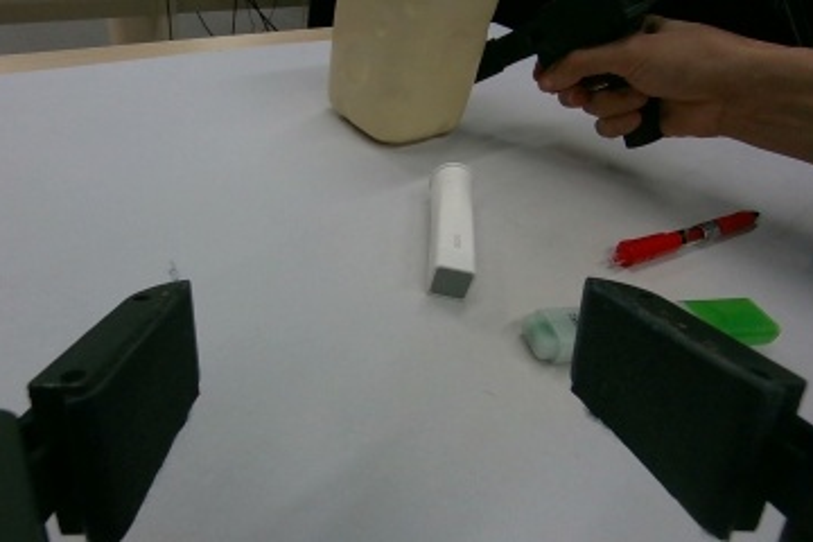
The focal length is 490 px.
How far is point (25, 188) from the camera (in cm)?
25.3
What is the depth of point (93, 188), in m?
0.262
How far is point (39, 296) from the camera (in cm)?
20.1
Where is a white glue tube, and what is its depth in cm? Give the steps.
Position in the image: (452, 213)
Edges: (432, 230), (473, 230)
Apparent size = 473 - 432 = 41 px
True size ~ 2.0 cm
Depth = focal length * true size / apparent size = 490 * 2.0 / 41 = 23.9 cm
